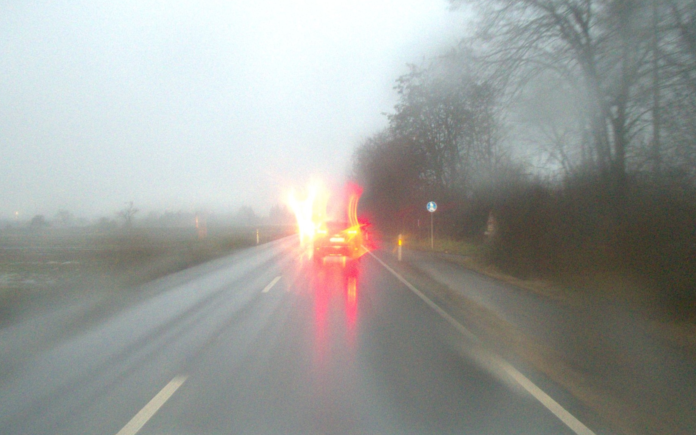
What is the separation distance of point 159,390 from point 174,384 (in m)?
0.21

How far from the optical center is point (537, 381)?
6.39m

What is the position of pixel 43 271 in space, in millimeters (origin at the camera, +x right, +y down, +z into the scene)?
(-16991, 2878, 36862)

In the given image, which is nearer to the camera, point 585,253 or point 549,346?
point 549,346

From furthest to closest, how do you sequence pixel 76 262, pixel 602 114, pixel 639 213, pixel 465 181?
pixel 465 181
pixel 76 262
pixel 602 114
pixel 639 213

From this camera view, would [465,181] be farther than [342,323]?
Yes

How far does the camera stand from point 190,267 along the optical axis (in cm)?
2593

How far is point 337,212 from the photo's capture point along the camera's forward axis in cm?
2353

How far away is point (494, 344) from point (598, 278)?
946cm

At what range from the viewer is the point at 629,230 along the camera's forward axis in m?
14.5

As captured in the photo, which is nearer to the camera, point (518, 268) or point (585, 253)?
point (585, 253)

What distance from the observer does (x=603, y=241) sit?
54.4 feet

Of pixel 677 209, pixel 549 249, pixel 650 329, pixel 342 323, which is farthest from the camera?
pixel 342 323

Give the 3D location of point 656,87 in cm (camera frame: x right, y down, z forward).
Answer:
(728, -292, 1550)

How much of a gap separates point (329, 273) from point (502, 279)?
6029mm

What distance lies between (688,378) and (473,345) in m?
2.50

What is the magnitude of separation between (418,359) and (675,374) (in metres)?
3.05

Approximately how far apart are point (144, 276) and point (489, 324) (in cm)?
1363

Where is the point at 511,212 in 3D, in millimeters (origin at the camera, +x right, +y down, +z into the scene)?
(6392, -186, 25661)

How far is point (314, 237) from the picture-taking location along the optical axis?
23430mm

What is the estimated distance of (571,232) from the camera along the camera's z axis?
19.9 m

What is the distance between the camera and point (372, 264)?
77.1 ft

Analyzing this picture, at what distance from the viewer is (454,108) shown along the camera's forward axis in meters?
44.5
